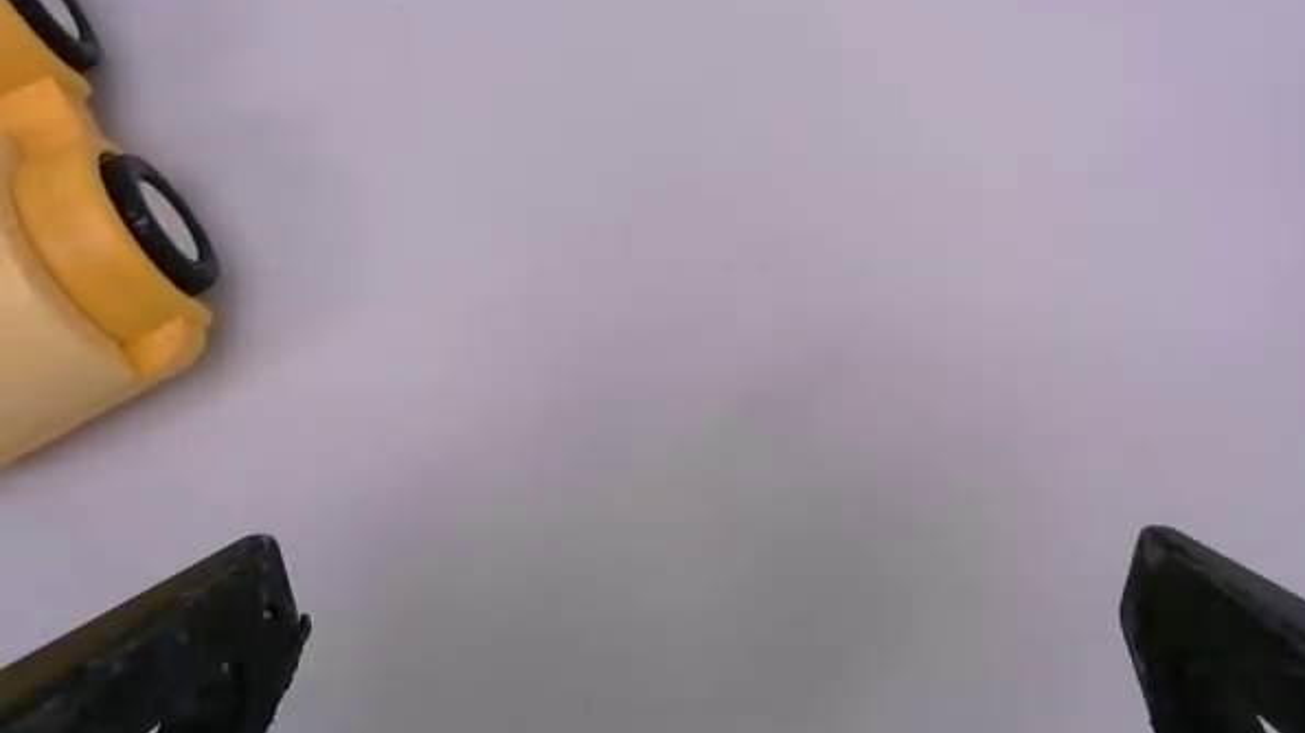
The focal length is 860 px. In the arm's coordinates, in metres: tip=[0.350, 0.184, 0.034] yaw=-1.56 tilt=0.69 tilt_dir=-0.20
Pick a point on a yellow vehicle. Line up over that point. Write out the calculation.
Yellow vehicle: at (86, 246)
Going straight down, the gripper lands at: (650, 534)
Error right in the picture ~ -0.089 m
Error up in the picture ~ 0.046 m
Picture right, in the arm's axes = (cos(yaw), sin(yaw)) = (cos(-1.56), sin(-1.56)) = (0.011, -1.000)
Picture up, in the arm's axes = (-sin(yaw), cos(yaw)) = (1.000, 0.011)
Move = error right * picture right + error up * picture up = -0.089 * (0.011, -1.000) + 0.046 * (1.000, 0.011) = (0.045, 0.090) m
Goal = tip + move = (0.350, 0.184) + (0.045, 0.090) = (0.395, 0.274) m
Distance to move = sqrt(0.045**2 + 0.090**2) = 0.101 m
Lined up before moving (within 0.02 m)? 0.101 >= 0.02, so no
